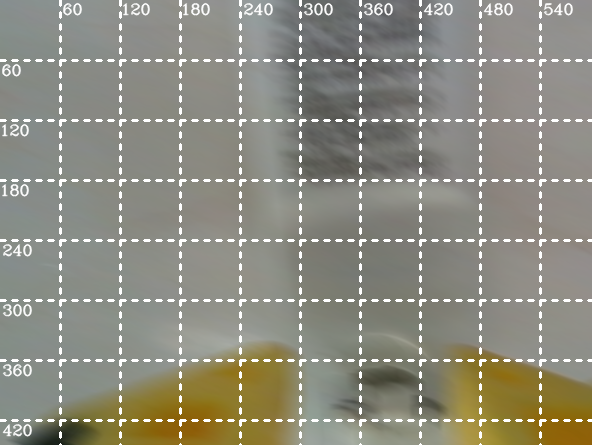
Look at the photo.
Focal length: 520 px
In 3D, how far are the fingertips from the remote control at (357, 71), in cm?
5.8 centimetres in a straight line.
